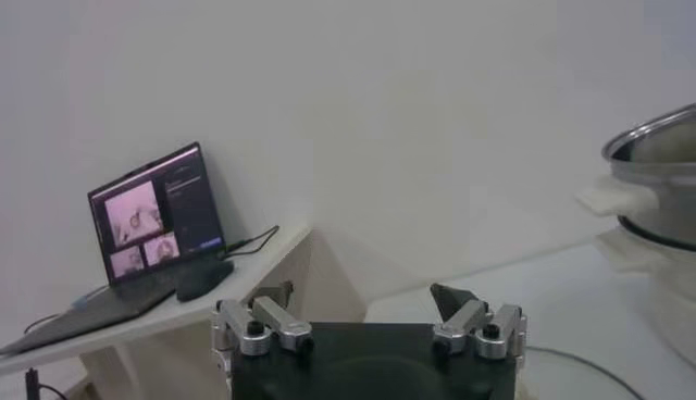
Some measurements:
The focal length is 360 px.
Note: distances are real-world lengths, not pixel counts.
measured distance the spot at pixel (349, 87) to the spot at pixel (410, 230): 31 cm.
the spot at pixel (603, 134) distance from the spot at pixel (60, 255): 133 cm.
the spot at pixel (294, 271)–the spot at pixel (35, 190) distance: 76 cm.
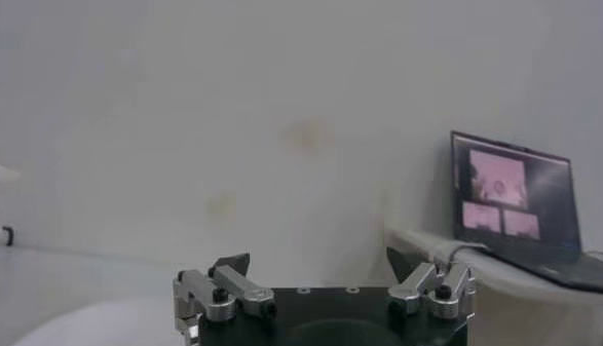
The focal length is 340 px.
measured distance the spot at pixel (40, 245) to the spot at pixel (127, 153): 24 cm.
the spot at pixel (344, 89) distance from the spot at pixel (377, 16): 19 cm.
the spot at pixel (562, 85)–the spot at pixel (178, 266) distance: 108 cm.
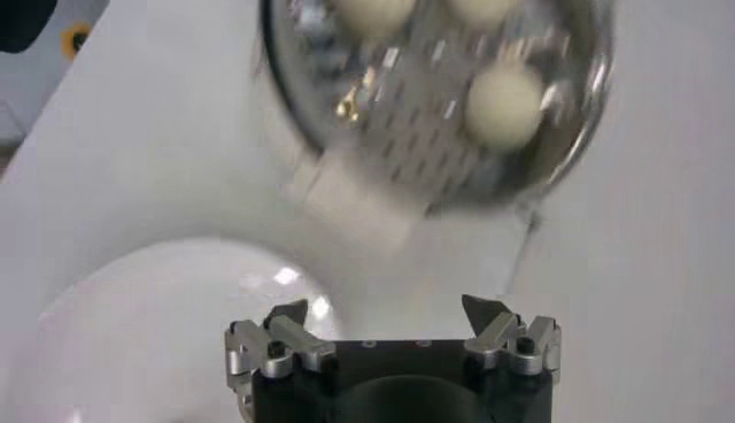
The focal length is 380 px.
measured distance the spot at pixel (472, 168) to the spot at pixel (531, 48): 14 cm.
the spot at pixel (512, 121) distance from the spot at pixel (358, 227): 17 cm.
the spot at pixel (249, 228)–the spot at pixel (371, 178) distance: 21 cm.
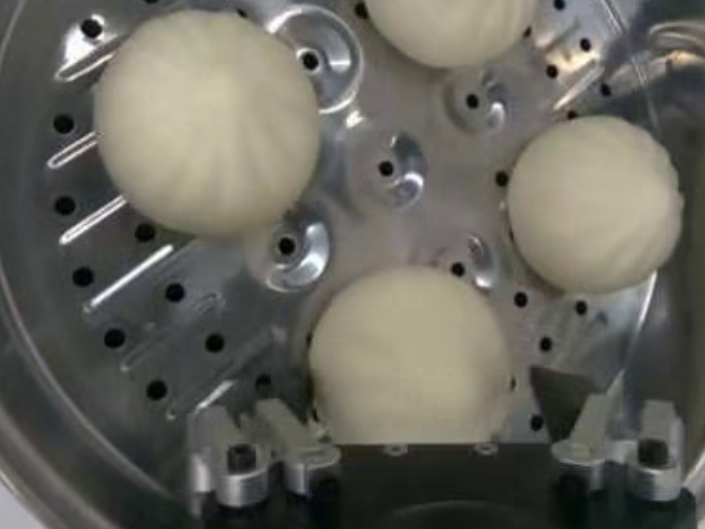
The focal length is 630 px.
measured distance the spot at pixel (518, 114) to the spot at pixel (254, 200): 13 cm.
the spot at pixel (112, 382) distance from the spot at pixel (25, 38): 12 cm.
the spot at pixel (59, 65)–the spot at pixel (177, 76) distance: 6 cm.
